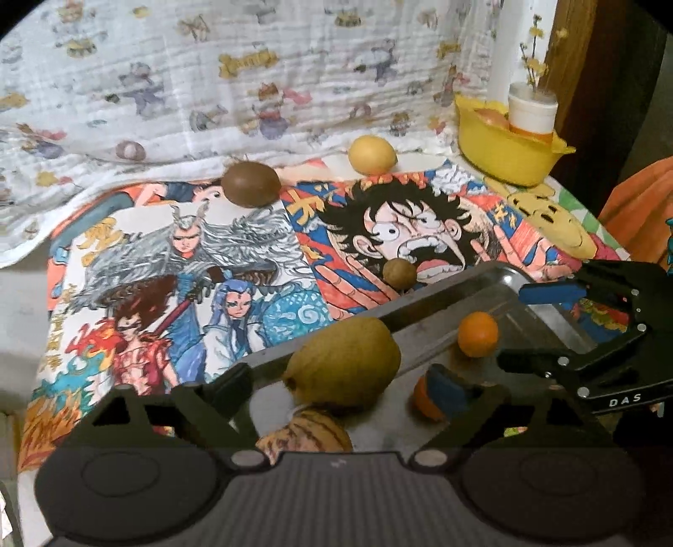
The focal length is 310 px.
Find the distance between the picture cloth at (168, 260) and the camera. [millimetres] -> 266
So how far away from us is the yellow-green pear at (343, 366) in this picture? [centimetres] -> 16.7
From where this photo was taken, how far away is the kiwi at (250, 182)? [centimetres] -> 30.3
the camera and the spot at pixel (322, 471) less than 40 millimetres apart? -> No.
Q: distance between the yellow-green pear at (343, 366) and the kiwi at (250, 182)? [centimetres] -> 22.7
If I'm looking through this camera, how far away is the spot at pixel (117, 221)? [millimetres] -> 276
